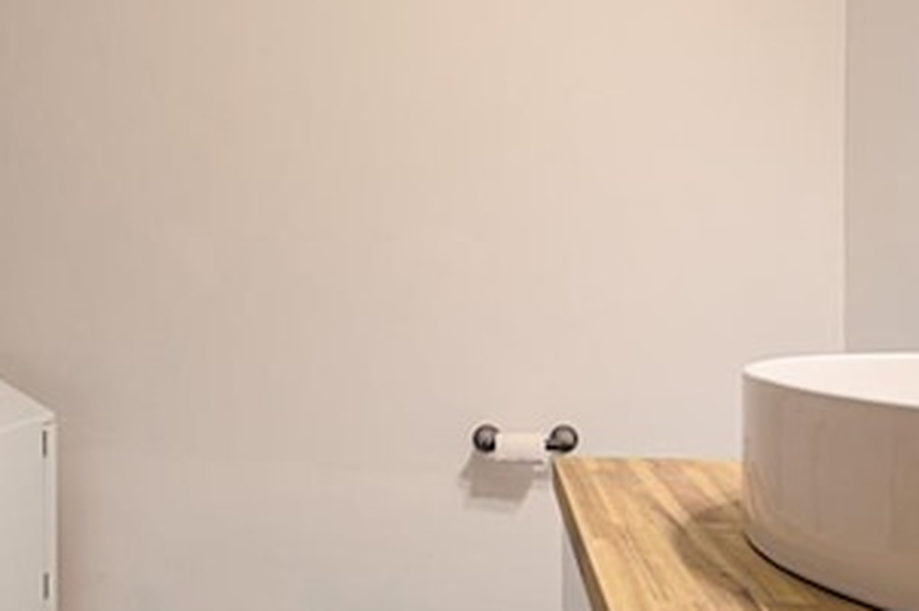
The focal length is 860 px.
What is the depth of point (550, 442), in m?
1.768
